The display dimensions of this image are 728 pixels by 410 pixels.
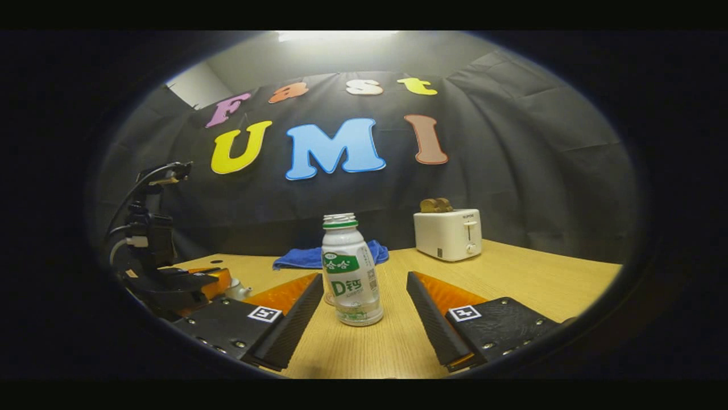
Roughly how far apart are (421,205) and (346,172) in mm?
311

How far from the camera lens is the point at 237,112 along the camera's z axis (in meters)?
0.578

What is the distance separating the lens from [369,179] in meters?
0.682

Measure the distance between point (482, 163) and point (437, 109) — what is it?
1.222 ft

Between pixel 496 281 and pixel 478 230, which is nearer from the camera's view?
pixel 496 281

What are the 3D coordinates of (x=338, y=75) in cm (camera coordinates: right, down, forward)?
(-14.0, -79.1, 68.6)

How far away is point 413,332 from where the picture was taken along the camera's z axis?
17.4 cm

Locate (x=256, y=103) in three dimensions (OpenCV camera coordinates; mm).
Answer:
(-528, -584, 611)

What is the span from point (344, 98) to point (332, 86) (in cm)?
11.6

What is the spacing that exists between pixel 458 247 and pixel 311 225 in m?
0.518

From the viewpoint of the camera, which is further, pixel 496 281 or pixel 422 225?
pixel 422 225

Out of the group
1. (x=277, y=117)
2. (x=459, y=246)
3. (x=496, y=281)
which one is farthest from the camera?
(x=277, y=117)

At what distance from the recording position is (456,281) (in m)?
0.324

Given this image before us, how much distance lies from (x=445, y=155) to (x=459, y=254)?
0.508m

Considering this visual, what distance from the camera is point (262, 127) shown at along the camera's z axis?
628mm

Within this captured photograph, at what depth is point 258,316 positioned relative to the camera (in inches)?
2.52

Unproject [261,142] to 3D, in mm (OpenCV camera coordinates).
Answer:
(-439, -324, 626)

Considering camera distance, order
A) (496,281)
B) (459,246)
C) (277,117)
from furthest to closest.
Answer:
(277,117), (459,246), (496,281)

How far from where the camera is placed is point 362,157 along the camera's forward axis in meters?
0.676

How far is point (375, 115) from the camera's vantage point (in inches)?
27.22

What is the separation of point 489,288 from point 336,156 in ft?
2.194

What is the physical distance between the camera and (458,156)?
72.7cm

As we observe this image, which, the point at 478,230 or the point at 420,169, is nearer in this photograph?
the point at 478,230
